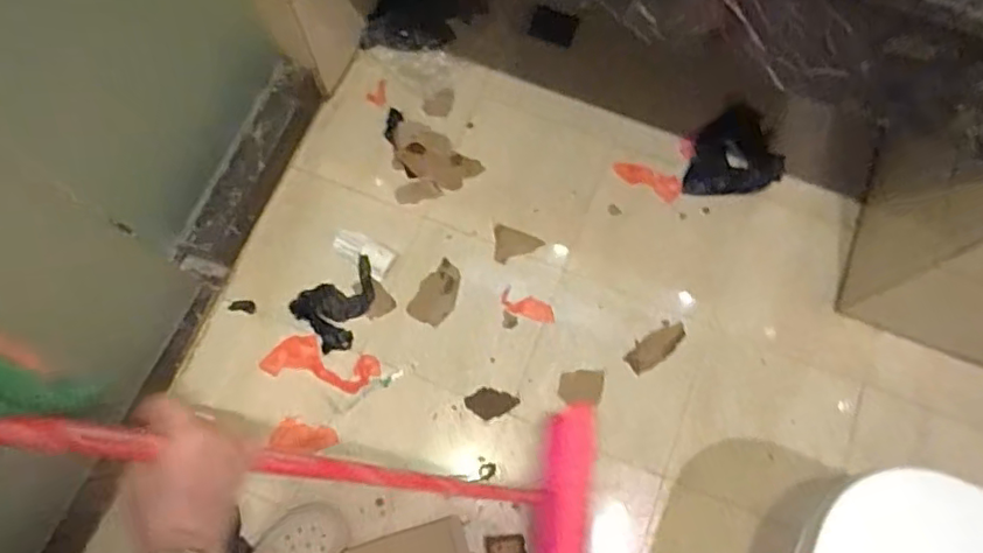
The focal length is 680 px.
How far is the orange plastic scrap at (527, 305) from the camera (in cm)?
131.4
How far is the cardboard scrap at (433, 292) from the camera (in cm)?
131.2
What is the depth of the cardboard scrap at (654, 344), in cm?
129.0
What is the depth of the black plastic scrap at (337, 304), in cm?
129.0
